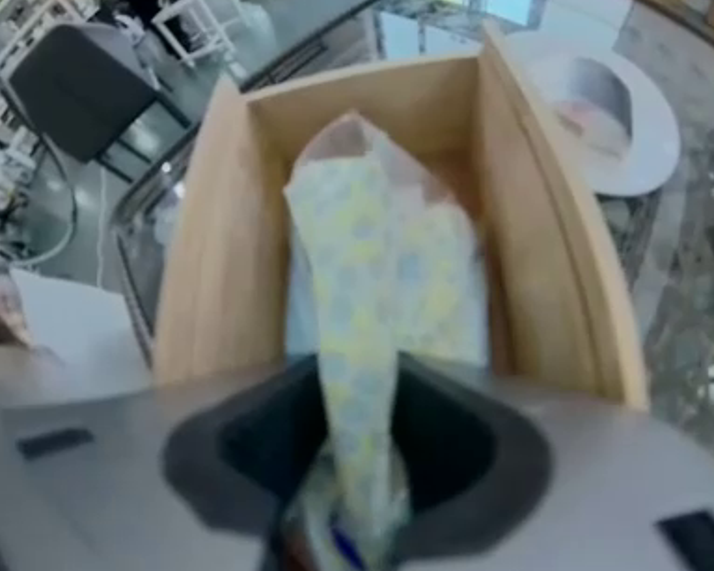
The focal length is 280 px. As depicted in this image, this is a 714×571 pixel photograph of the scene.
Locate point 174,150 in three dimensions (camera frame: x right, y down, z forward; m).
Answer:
(-0.173, -0.117, 0.211)

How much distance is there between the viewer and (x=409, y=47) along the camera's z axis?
0.180 m

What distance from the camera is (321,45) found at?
0.656ft

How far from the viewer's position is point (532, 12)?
159 millimetres

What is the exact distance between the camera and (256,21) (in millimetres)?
1409

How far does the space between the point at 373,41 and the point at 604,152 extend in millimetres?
211

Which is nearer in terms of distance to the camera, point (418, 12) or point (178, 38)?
point (418, 12)

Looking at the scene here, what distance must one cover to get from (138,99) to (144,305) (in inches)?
39.37

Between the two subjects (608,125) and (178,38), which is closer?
(608,125)

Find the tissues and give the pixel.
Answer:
(377, 290)

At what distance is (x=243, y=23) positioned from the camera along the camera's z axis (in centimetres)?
144.0

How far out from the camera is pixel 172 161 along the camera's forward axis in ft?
0.688

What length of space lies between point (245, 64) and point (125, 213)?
1745 millimetres

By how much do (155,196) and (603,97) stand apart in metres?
0.366

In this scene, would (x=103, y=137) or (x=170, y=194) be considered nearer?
(x=170, y=194)

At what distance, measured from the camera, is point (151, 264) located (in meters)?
0.196

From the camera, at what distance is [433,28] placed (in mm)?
178

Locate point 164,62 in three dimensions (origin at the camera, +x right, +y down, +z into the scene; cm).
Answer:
(-168.8, -179.5, 160.3)
